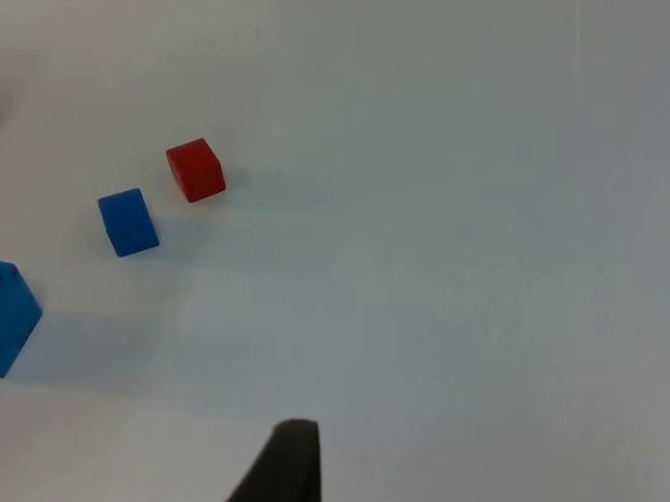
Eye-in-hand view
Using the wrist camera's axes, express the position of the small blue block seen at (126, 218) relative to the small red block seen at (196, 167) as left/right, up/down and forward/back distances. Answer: Left by 0.039 metres, down by 0.037 metres and back by 0.030 metres.
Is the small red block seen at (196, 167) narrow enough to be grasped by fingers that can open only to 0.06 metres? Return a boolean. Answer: True
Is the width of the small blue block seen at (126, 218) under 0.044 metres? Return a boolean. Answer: True
